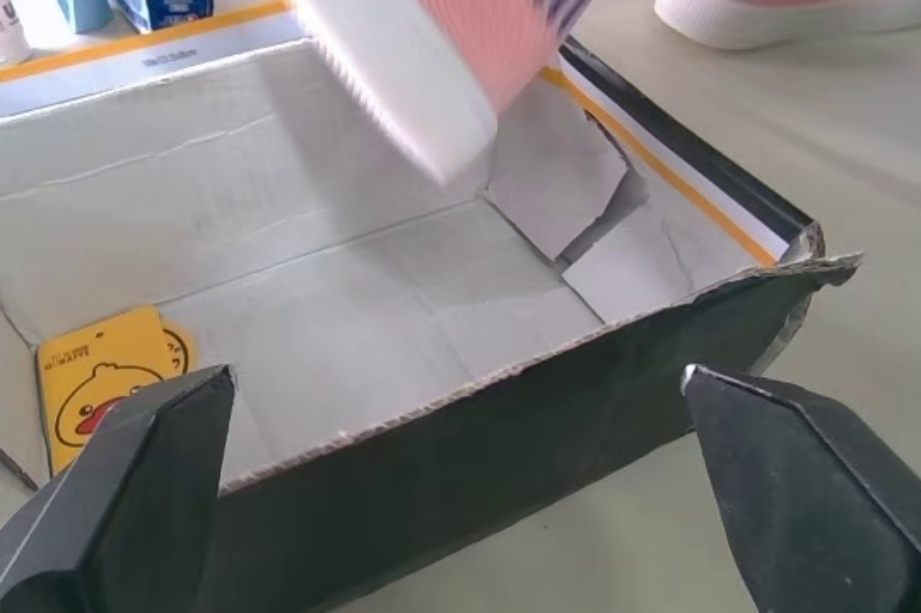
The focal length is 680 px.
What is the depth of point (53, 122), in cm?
18.4
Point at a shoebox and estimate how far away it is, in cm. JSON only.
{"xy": [462, 350], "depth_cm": 21.7}
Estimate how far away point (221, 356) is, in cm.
21.7
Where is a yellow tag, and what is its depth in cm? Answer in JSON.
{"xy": [96, 364], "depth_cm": 21.1}
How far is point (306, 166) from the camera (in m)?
0.23
